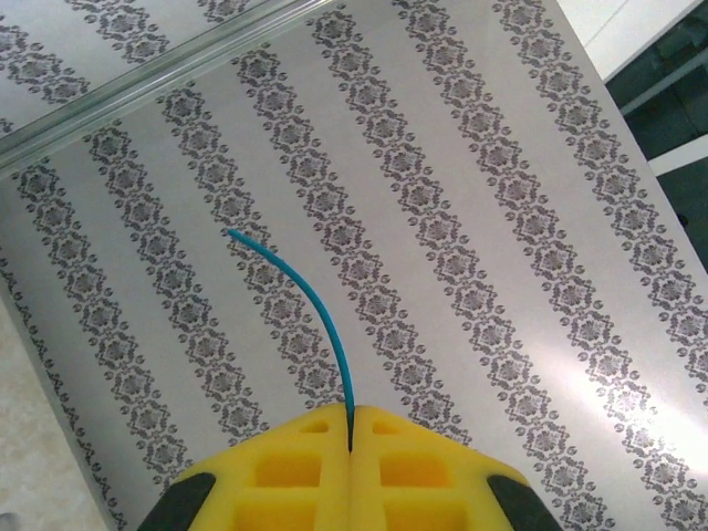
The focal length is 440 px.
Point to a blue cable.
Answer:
[325,320]

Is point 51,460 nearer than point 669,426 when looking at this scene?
Yes

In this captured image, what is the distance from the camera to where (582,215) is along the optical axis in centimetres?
65.6

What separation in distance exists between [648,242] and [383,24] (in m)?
0.527

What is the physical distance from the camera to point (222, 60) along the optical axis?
2.250 ft

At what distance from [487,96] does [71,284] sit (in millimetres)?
720

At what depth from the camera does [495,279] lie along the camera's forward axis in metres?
0.662

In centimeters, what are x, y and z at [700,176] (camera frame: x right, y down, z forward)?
(236.6, -61.9, 287.4)

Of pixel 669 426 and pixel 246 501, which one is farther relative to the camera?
pixel 669 426

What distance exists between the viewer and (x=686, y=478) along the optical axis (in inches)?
25.37

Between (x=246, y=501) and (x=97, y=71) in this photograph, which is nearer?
(x=246, y=501)

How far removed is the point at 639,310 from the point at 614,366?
0.093 meters

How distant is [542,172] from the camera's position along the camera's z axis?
66.1cm

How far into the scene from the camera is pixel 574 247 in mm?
656

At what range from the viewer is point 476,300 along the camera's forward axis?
66.3cm

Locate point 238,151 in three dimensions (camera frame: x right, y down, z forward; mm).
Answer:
(-171, -187, 686)

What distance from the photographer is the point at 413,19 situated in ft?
2.225

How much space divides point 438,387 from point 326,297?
22.0 centimetres
